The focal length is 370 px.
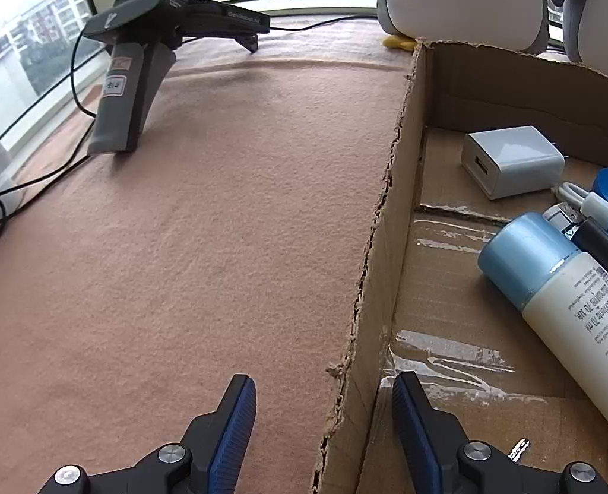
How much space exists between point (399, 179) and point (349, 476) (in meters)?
0.099

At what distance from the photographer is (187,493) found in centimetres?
6.4

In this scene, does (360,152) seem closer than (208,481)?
No

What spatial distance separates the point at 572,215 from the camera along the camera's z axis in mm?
136

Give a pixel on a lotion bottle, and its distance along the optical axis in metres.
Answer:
[598,339], 0.087 metres

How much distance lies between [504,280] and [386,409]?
63 mm

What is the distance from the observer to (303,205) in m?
0.183

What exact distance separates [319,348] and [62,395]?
4.91 inches

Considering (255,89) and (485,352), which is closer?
(485,352)

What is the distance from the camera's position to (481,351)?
0.119m

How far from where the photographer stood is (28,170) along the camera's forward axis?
27.8cm

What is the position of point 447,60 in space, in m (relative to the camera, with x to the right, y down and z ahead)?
(0.077, -0.106, 0.173)

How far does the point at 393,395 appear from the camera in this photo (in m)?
0.109

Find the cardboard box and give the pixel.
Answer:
(367, 274)

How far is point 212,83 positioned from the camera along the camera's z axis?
297 millimetres

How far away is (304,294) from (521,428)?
10.0 centimetres

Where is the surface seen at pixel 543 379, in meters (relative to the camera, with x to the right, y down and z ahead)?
(0.088, 0.046, 0.106)

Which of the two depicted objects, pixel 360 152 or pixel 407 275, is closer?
pixel 407 275

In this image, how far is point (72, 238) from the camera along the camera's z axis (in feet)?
0.655
